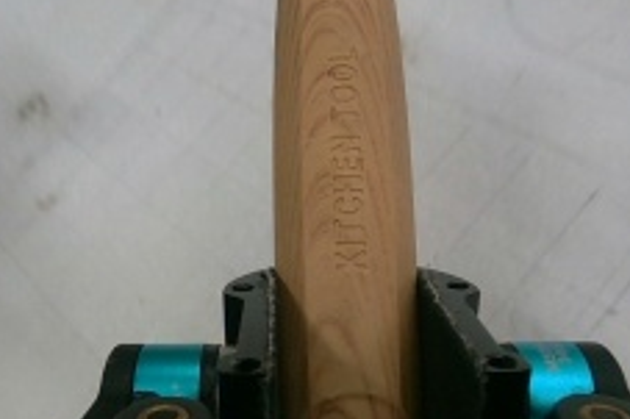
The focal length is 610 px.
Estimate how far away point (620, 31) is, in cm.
16.2
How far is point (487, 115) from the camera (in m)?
0.168
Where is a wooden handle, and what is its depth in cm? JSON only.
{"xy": [342, 131], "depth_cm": 9.9}
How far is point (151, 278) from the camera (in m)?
0.194
